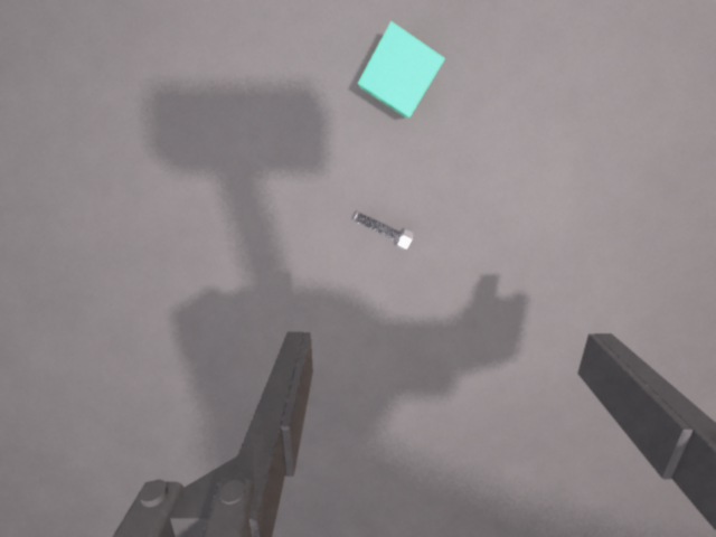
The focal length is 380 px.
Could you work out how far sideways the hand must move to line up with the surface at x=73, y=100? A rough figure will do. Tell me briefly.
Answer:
I'd say 18 cm left.
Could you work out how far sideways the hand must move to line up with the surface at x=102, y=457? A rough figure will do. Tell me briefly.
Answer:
I'd say 22 cm left.
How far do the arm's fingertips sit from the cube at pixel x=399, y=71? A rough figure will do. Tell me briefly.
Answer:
About 12 cm straight-line.
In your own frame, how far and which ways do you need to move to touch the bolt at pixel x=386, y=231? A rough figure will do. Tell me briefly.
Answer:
Estimate: 2 cm left, 2 cm up and 9 cm forward.
